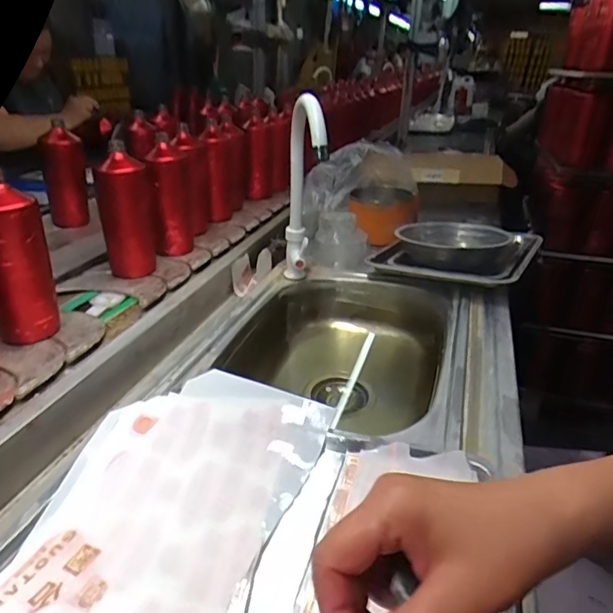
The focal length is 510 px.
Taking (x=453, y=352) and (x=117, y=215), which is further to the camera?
(x=117, y=215)

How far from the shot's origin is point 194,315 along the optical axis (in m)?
0.820

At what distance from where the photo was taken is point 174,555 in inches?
16.02

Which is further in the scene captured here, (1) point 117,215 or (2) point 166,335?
(1) point 117,215

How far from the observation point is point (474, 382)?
62.1 centimetres

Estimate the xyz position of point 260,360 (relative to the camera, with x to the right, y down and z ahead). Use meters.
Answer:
(-0.087, 0.103, 0.975)

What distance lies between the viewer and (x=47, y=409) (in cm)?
53.8

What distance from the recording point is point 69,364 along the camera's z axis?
62.6 cm

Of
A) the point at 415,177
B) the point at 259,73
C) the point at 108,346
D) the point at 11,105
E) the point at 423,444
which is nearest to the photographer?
the point at 423,444

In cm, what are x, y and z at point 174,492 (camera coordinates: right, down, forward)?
(-12.1, 16.9, 46.4)

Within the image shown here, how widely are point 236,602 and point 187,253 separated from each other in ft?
2.339

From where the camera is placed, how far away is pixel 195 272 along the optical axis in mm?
886

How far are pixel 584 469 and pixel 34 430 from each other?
0.496 meters

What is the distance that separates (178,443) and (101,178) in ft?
1.645

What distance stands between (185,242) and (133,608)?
2.314 ft

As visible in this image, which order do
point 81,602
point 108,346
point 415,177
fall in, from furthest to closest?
point 415,177, point 108,346, point 81,602

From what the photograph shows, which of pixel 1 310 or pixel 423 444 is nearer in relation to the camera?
pixel 423 444

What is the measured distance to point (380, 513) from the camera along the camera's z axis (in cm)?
23.9

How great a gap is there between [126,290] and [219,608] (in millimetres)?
572

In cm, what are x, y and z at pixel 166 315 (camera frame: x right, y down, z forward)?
(-20.2, 1.2, 73.0)

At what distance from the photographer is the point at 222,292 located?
890 millimetres

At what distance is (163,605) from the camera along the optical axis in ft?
1.214

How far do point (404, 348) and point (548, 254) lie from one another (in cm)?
86.1
